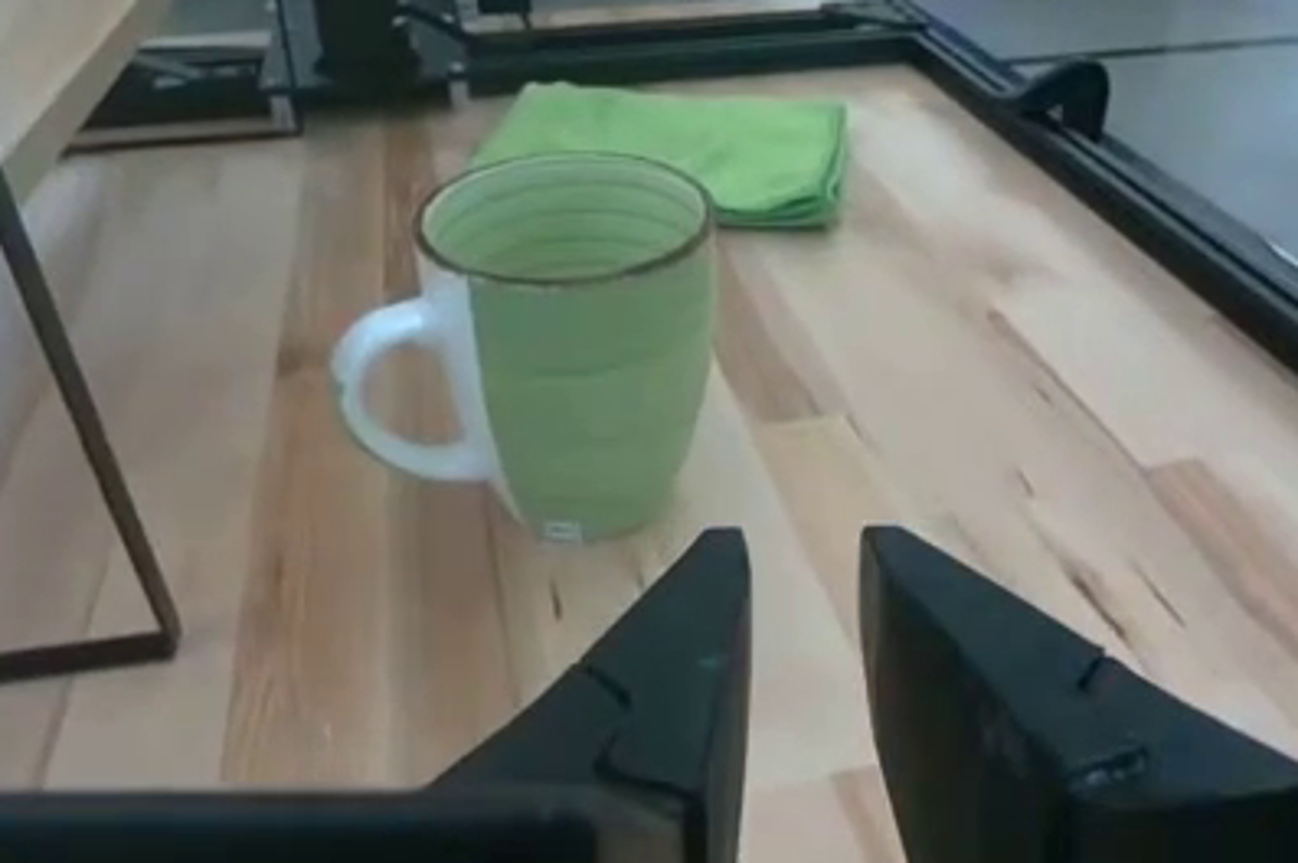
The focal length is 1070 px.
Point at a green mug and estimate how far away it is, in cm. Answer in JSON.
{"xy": [560, 308], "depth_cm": 28.3}
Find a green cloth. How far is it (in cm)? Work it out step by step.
Position in the image: (756, 145)
Opposite edges: (486, 143), (842, 168)
Size in the image = √((842 − 486)² + (168 − 143)²) = 357 px
True size ≈ 19.1 cm
Depth = focal length × true size / size in the image = 1070 × 19.1 / 357 = 57.2 cm
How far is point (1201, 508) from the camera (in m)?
0.364
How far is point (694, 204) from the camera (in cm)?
32.4
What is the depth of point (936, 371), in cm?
43.0
